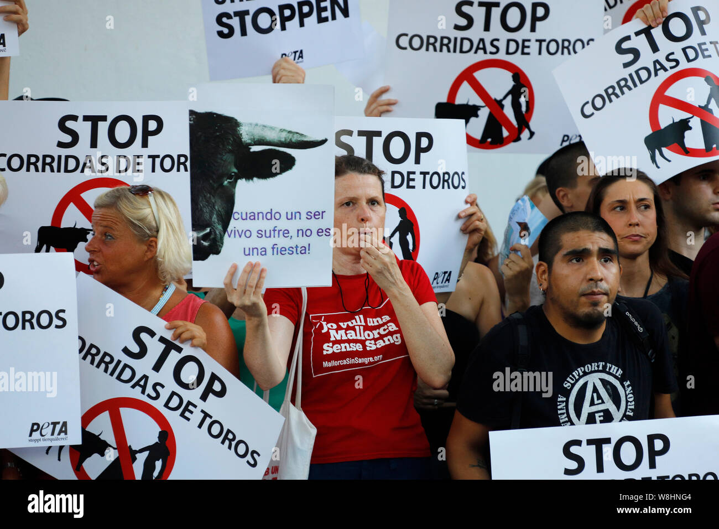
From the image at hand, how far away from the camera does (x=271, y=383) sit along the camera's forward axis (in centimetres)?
235

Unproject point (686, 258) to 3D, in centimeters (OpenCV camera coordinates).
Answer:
(131, -3, 287)

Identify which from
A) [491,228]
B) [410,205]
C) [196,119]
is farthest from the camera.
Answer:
[491,228]

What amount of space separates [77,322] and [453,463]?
134 cm

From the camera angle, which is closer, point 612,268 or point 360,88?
point 612,268

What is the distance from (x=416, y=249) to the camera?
8.93ft

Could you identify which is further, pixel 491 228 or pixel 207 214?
pixel 491 228

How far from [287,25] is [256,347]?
4.35 feet

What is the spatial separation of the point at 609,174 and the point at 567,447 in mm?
1054

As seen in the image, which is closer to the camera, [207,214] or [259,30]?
[207,214]

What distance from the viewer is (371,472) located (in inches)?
94.0

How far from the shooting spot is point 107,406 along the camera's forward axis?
2414 mm

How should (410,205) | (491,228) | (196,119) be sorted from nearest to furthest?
1. (196,119)
2. (410,205)
3. (491,228)

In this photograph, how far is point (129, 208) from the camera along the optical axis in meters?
2.48

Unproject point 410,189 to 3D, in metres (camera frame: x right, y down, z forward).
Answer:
(0.19, -0.28, 2.73)

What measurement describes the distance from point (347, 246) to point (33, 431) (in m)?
1.19

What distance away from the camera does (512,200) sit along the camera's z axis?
384 centimetres

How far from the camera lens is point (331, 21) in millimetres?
2877

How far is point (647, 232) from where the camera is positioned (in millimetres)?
2693

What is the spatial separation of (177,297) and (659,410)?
5.71 ft

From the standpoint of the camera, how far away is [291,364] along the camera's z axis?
2.41m

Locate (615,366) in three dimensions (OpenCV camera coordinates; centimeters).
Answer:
(87, 35, 245)

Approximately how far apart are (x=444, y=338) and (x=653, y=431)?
78 centimetres
